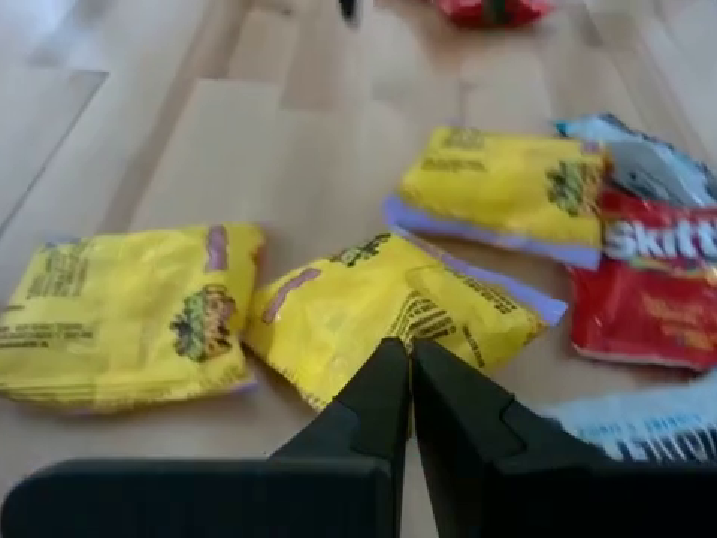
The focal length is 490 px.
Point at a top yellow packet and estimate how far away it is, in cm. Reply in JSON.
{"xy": [499, 189], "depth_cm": 17.4}
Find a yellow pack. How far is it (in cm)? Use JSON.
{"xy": [114, 341], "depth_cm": 13.4}
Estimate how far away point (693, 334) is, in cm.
15.4
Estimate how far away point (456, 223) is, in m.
0.176
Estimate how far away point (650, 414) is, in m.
0.132
